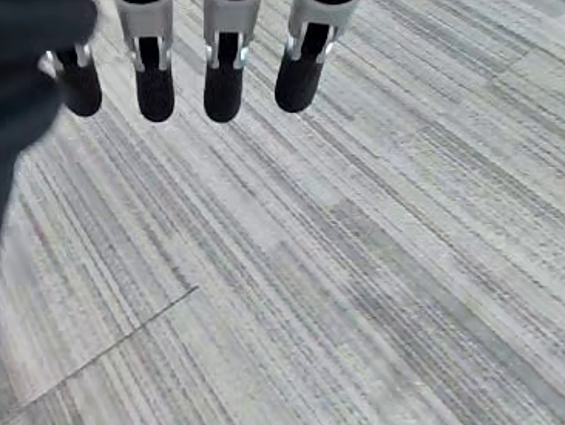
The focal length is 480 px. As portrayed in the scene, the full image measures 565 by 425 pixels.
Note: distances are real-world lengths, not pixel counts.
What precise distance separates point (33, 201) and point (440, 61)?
63.5 cm

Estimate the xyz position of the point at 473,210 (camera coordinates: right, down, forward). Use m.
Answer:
(0.226, -0.002, 0.621)

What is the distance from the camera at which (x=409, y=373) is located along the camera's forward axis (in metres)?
0.538

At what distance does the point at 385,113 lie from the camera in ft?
2.292

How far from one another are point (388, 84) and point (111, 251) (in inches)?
18.08

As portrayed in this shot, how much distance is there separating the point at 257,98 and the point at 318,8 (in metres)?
0.626

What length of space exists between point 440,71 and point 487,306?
344 millimetres

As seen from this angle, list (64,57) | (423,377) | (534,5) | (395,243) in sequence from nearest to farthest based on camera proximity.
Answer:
(64,57)
(423,377)
(395,243)
(534,5)

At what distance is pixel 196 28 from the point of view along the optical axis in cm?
81.3

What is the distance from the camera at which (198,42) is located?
79.9cm

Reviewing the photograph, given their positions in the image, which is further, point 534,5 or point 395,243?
point 534,5

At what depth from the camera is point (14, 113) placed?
0.208ft

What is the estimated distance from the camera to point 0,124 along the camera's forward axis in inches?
2.45

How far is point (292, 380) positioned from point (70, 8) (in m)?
0.527

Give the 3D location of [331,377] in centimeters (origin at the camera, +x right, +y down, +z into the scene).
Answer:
(5.2, 18.2, 54.2)

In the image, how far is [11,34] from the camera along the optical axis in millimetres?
57

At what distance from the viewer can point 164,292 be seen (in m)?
0.602

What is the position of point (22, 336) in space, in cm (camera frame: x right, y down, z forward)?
(-33.8, 16.2, 59.2)

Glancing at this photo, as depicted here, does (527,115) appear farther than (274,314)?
Yes

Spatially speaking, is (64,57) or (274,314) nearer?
(64,57)

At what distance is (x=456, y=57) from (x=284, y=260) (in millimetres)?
396

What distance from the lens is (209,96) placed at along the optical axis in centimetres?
17.9

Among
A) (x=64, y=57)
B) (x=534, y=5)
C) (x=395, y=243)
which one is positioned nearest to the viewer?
(x=64, y=57)
